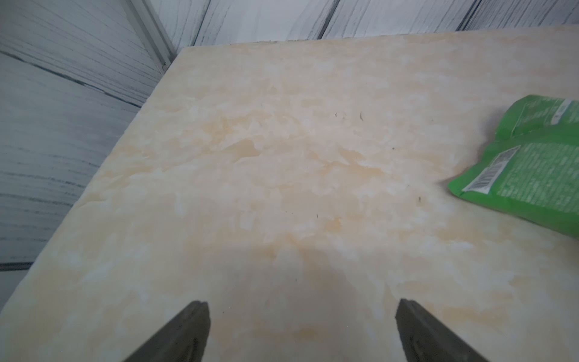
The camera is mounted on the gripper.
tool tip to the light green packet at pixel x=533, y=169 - 17.8 cm
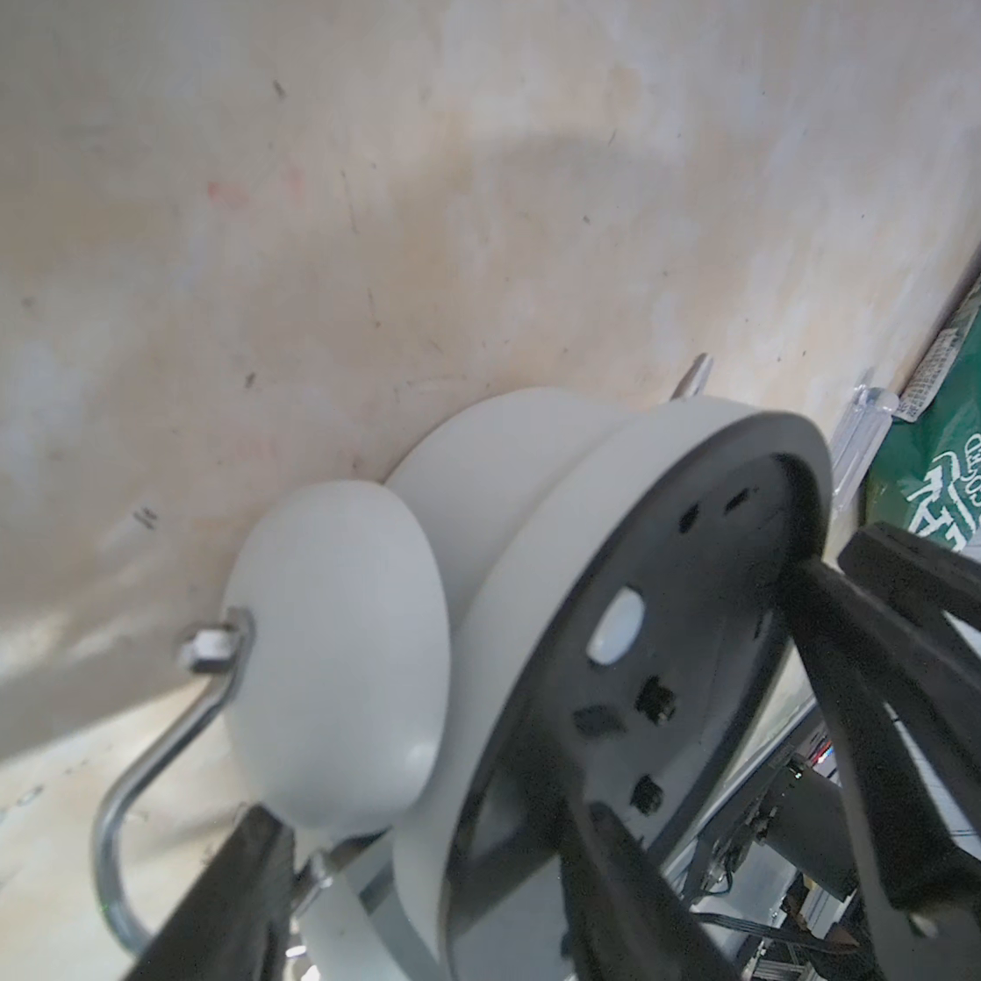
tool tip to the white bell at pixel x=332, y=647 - 3.6 cm
